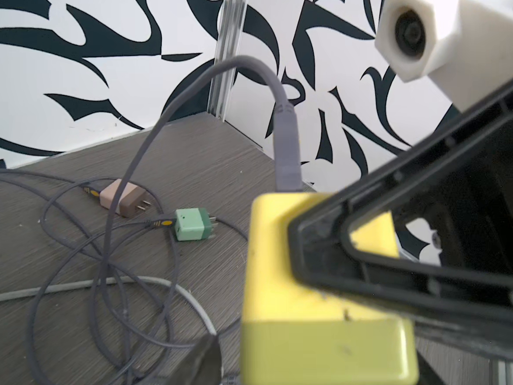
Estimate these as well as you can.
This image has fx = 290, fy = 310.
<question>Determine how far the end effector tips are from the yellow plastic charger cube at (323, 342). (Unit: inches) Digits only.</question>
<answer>1.3</answer>
